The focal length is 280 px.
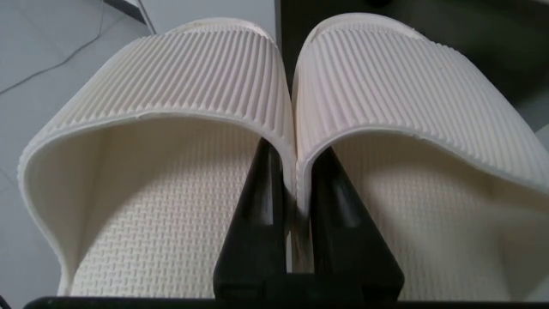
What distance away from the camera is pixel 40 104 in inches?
41.86

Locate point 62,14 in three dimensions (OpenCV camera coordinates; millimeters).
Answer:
(-989, -647, 1314)

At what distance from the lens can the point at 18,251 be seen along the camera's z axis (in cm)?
80.2

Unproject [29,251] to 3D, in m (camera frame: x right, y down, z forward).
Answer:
(-0.697, 0.282, 0.801)

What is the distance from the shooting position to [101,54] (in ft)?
3.771

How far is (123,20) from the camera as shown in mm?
1247

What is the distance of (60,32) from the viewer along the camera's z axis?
49.25 inches

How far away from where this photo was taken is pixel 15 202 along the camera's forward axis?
2.875ft

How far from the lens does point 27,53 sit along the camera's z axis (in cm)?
120.2

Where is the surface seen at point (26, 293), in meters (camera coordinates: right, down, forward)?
(-0.657, 0.374, 0.746)

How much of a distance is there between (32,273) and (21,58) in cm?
93.4

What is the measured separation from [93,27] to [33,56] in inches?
10.67

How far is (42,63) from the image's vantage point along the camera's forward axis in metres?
1.165

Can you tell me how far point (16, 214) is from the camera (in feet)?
2.822

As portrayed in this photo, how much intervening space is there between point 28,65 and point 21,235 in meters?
0.750

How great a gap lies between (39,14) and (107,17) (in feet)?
1.198
